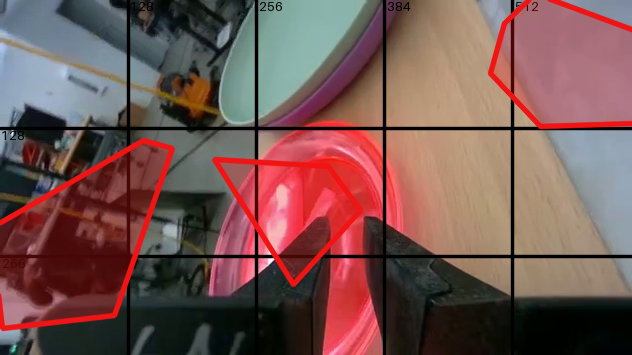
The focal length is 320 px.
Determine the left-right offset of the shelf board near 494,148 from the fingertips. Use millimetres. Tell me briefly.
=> About 57 mm right, I think.
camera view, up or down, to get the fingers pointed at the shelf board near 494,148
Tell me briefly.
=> In the picture, up.
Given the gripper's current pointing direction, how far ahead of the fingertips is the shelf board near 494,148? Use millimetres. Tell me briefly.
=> Around 23 mm forward.
